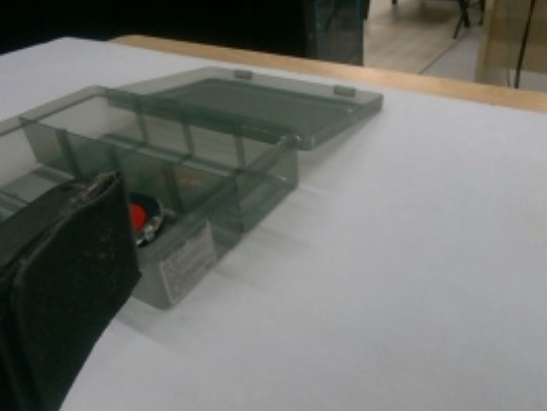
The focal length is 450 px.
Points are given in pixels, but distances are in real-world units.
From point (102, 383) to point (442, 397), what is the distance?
5.45 inches

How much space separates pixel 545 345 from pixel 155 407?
0.160m

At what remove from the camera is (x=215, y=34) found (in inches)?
52.47

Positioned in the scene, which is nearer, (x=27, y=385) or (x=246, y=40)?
(x=27, y=385)

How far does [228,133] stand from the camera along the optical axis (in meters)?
0.317

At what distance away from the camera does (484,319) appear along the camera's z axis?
19.0 cm

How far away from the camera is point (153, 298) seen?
0.732ft

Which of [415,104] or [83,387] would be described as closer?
[83,387]

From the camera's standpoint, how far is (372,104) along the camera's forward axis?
14.80 inches

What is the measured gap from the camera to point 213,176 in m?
0.248

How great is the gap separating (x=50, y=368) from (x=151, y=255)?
0.141 meters

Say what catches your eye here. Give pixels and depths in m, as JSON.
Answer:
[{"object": "box", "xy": [182, 259], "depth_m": 0.219}]

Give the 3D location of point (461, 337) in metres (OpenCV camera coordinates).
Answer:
(0.081, 0.057, 0.187)

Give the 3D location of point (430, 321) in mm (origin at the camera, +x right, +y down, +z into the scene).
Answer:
(71, 52, 197)

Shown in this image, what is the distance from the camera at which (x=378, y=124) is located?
36.6 cm

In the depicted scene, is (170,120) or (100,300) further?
(170,120)

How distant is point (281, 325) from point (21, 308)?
157 millimetres

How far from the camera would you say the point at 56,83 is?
0.529 meters
